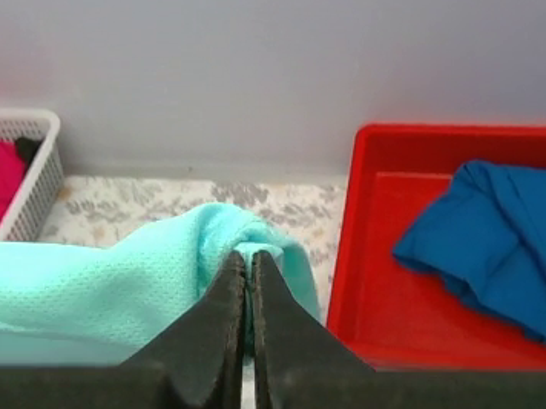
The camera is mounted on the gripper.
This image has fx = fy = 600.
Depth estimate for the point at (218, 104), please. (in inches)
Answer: 29.6 in.
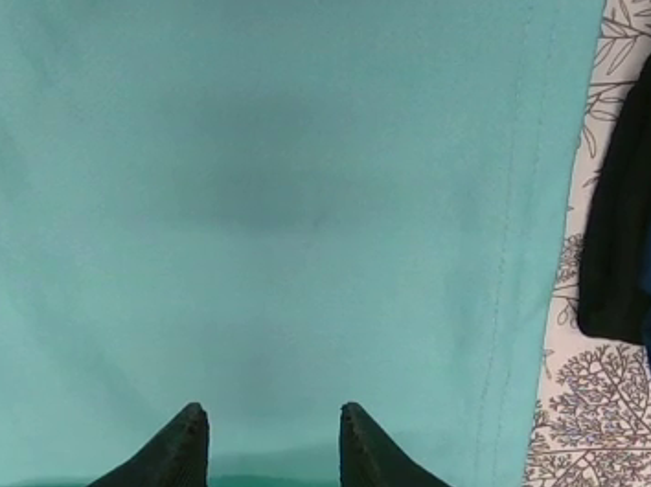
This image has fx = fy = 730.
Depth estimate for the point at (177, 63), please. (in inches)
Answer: 7.4 in.
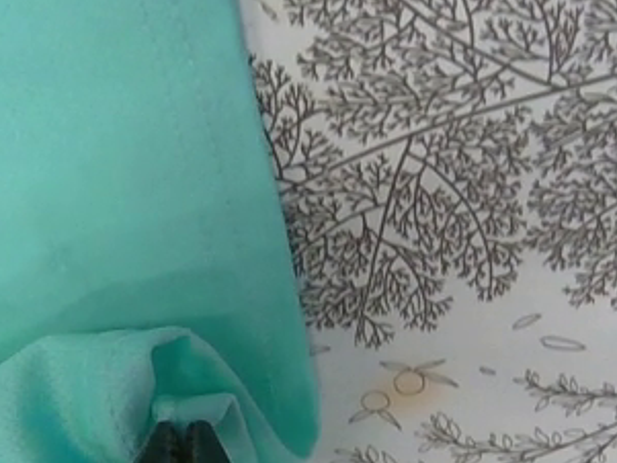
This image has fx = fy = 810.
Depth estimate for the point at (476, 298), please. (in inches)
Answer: 6.9 in.
